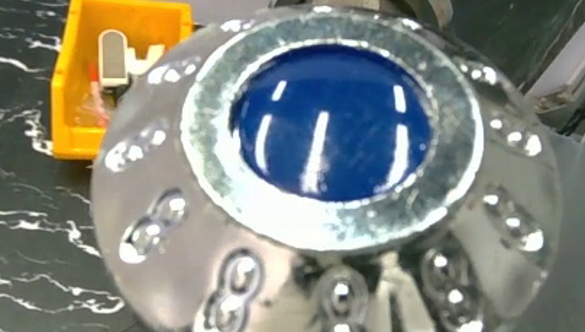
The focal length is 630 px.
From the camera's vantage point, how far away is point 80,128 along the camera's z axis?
22.83 inches

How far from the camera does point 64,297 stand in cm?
51.8

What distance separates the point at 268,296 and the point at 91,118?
2.028 feet

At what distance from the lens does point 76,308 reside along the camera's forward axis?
0.514 m

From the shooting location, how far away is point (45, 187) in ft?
1.916

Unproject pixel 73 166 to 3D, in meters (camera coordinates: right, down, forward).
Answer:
(-0.206, 0.000, 0.605)

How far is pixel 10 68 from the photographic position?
0.670 m

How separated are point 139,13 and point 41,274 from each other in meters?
0.286

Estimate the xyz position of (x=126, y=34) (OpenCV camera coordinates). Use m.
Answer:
(-0.174, -0.139, 0.672)

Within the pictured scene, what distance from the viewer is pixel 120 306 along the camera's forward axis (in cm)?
52.3

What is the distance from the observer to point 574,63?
0.769 metres

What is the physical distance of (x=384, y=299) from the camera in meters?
0.038

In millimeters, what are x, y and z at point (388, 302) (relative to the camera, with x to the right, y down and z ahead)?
(6, 8, 38)

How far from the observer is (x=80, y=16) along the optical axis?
0.632 meters
